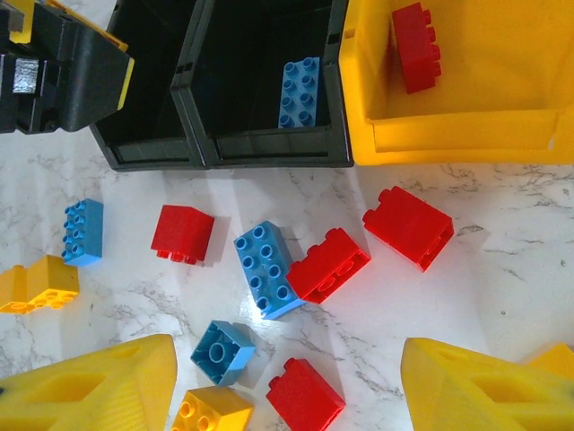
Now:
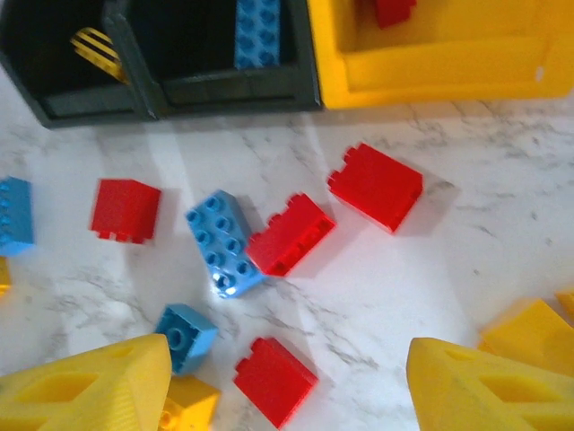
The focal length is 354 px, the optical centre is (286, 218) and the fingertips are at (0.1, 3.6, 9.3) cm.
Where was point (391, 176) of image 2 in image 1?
[422, 217]
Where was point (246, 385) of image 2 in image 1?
[277, 402]
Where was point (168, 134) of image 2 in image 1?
[222, 172]
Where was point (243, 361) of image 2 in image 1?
[276, 379]
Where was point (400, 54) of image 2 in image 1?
[422, 122]
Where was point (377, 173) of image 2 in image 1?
[409, 214]
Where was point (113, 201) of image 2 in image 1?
[173, 225]
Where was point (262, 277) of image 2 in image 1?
[299, 303]
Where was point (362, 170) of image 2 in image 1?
[396, 210]
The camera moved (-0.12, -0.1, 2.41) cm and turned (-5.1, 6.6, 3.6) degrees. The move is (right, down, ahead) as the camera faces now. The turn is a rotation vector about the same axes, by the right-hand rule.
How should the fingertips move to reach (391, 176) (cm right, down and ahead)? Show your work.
In image 1: (422, 217)
Lens distortion: small
With the camera's turn undone = (422, 217) rotated by (5.1, -6.6, -3.6) degrees = (376, 179)
Shift in x = 376 − 391 = -15 px
Pixels from centre = 376 − 286 = 90 px
Depth = (focal length × move right − pixels from centre × move ahead) ÷ shift = (354 × (-0.12) − 90 × 2.41) ÷ (-15) = (-42.48 − 216.9) ÷ (-15) = -259.38 ÷ (-15) = 17.3 cm
Right of the camera = (x − centre x) × depth ÷ focal length = (391 − 286) × 17.3 ÷ 354 = 5.1 cm
Down from the camera = (y − centre y) × depth ÷ focal length = (176 − 218) × 17.3 ÷ 354 = -2.1 cm
From the fingertips = (right, down, depth) − fingertips = (5.1, -2.1, 17.3) − (0.1, 3.6, 9.3) = (5.0, -5.7, 8.0) cm
Between the fingers? no
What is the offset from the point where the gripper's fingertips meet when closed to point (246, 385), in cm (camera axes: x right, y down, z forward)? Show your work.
In image 1: (277, 402)
Lens distortion: small
With the camera's turn undone = (277, 402) rotated by (5.1, -6.6, -3.6) degrees = (247, 366)
Shift in y = 366 − 385 = -19 px
Pixels from centre = 366 − 218 = 148 px
Depth = (focal length × move down − pixels from centre × move ahead) ÷ shift = (354 × (-0.1) − 148 × 2.41) ÷ (-19) = (-35.4 − 356.68) ÷ (-19) = -392.08 ÷ (-19) = 20.6 cm
Right of the camera = (x − centre x) × depth ÷ focal length = (246 − 286) × 20.6 ÷ 354 = -2.3 cm
Down from the camera = (y − centre y) × depth ÷ focal length = (385 − 218) × 20.6 ÷ 354 = 9.7 cm
From the fingertips = (right, down, depth) − fingertips = (-2.3, 9.7, 20.6) − (0.1, 3.6, 9.3) = (-2.4, 6.1, 11.3) cm
Between the fingers? no
